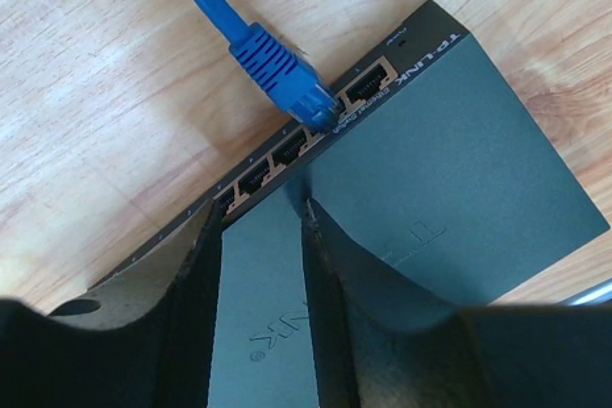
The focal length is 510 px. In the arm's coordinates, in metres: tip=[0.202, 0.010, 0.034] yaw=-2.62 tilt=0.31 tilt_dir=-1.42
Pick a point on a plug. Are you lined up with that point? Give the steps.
Plug: pixel (287, 78)
Where the gripper would land: (261, 216)
Gap right in the image ≈ 0.008 m
Gap up in the image ≈ 0.040 m
Image right, in the arm's axes = (cos(yaw), sin(yaw)) = (cos(-2.62), sin(-2.62)) = (-0.867, -0.498)
Image up, in the arm's axes = (-sin(yaw), cos(yaw)) = (0.498, -0.867)
Move = gap right × image right + gap up × image up = 0.008 × (-0.867, -0.498) + 0.040 × (0.498, -0.867) = (0.013, -0.039) m
Target = tip + move = (0.202, 0.010) + (0.013, -0.039) = (0.215, -0.029) m
Distance to move = √(0.013² + (-0.039)²) = 0.041 m
Lined up (within 0.02 m)? 0.041 ≥ 0.02, so no
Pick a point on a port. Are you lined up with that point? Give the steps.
Port: pixel (287, 153)
Where the gripper would land: (261, 216)
Gap right in the image ≈ 0.009 m
Gap up in the image ≈ 0.014 m
Image right, in the arm's axes = (cos(yaw), sin(yaw)) = (cos(-2.62), sin(-2.62)) = (-0.867, -0.498)
Image up, in the arm's axes = (-sin(yaw), cos(yaw)) = (0.498, -0.867)
Move = gap right × image right + gap up × image up = 0.009 × (-0.867, -0.498) + 0.014 × (0.498, -0.867) = (-0.001, -0.017) m
Target = tip + move = (0.202, 0.010) + (-0.001, -0.017) = (0.201, -0.007) m
Distance to move = √((-0.001)² + (-0.017)²) = 0.017 m
Lined up (within 0.02 m)? 0.017 < 0.02, so yes
